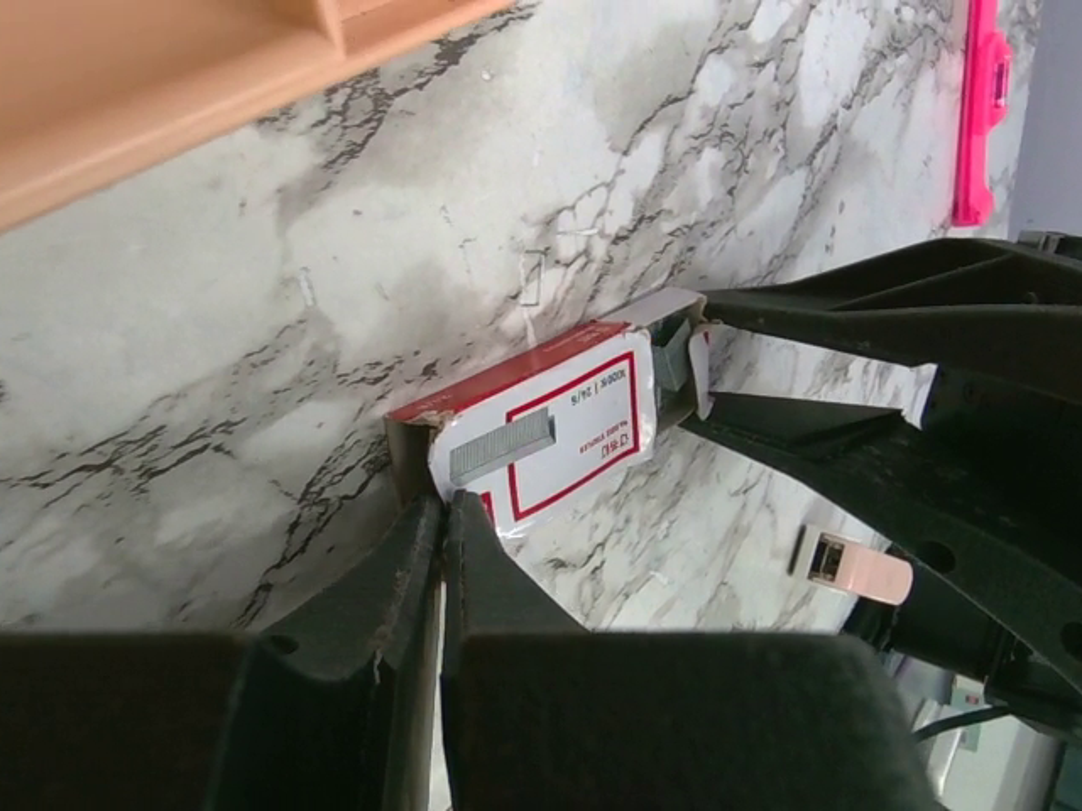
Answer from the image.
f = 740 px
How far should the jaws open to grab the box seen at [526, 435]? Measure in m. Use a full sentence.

In reality, the box seen at [526, 435] is 0.04 metres wide.

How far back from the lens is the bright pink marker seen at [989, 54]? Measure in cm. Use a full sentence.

From the viewpoint of this photo, the bright pink marker seen at [989, 54] is 39 centimetres away.

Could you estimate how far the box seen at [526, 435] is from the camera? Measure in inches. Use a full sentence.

Measured from the camera, the box seen at [526, 435] is 6 inches away.

